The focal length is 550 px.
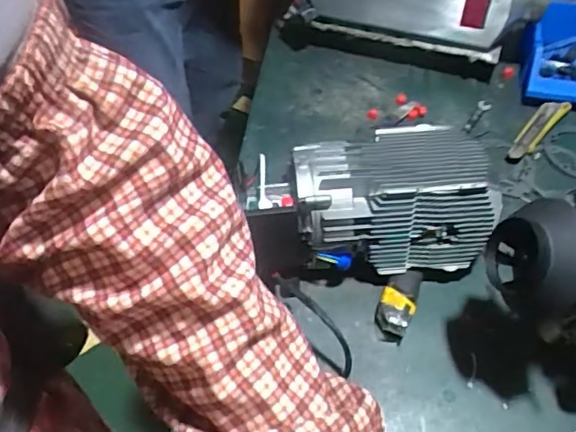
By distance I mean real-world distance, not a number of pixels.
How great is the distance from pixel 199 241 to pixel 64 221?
0.062m

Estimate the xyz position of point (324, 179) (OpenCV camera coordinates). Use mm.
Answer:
(39, -39, 574)

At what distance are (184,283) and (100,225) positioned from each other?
0.149 ft

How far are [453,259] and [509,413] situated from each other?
16.6 cm

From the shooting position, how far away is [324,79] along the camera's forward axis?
857 mm

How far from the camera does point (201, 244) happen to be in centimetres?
26.0

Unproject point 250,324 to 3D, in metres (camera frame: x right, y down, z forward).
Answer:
(-0.018, 0.052, 0.263)

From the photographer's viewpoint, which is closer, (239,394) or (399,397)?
(239,394)

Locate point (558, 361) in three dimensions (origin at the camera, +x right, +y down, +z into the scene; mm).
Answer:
(288, 156, 584)

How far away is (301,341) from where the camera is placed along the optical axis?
29.0 centimetres

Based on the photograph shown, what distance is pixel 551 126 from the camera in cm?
79.1

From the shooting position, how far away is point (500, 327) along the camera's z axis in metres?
0.602

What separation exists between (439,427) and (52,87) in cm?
48.1

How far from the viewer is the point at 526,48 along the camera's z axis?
2.889 ft

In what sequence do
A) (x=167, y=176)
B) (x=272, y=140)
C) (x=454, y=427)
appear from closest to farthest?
(x=167, y=176) → (x=454, y=427) → (x=272, y=140)

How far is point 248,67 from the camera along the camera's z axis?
1.703 m

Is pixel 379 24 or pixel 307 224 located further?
pixel 379 24

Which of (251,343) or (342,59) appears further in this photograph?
(342,59)

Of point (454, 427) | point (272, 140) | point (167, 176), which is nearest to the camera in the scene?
point (167, 176)

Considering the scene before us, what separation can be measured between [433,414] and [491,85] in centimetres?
53.4

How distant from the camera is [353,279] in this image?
0.643 m

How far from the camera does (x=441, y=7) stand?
78.4cm

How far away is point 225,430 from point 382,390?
13.24 inches
